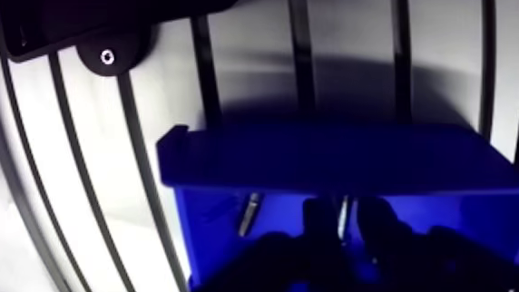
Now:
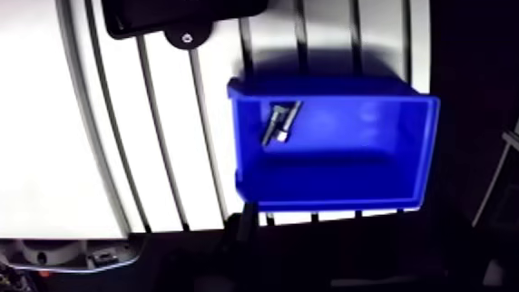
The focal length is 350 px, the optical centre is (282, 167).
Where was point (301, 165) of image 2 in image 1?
hidden
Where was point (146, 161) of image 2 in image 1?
[82, 234]
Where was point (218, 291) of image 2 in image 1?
on the gripper
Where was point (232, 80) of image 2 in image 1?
[176, 129]
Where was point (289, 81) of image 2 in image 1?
[276, 135]
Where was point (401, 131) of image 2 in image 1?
[468, 218]
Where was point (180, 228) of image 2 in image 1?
out of view
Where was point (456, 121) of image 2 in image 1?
hidden
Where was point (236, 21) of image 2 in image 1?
[189, 24]
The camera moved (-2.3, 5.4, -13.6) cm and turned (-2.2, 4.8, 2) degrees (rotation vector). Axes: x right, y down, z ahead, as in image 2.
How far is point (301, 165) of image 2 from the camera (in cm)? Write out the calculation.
In image 1: hidden, so can't triangulate
Depth by eye ~ 34.7 cm
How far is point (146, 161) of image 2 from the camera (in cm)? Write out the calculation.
In image 1: (82, 234)
Lens distortion: too large to triangulate
Depth by eye ~ 35.3 cm
